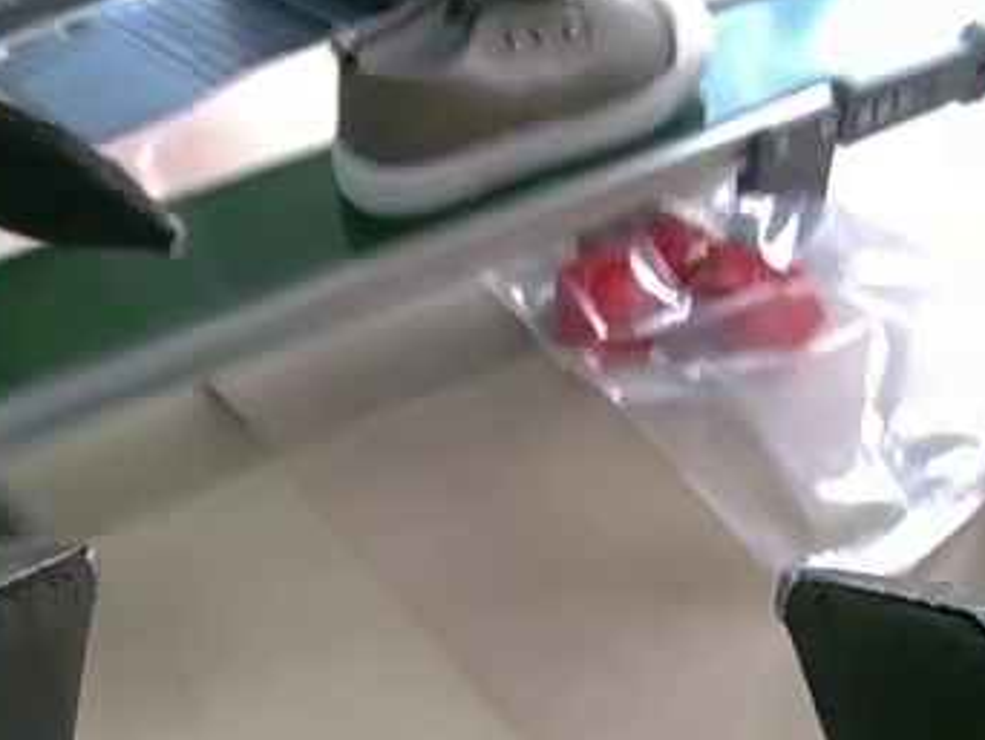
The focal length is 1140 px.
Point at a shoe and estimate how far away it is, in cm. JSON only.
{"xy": [502, 76], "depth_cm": 38.1}
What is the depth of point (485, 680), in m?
0.364
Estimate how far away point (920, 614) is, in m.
0.083
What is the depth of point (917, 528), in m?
0.380
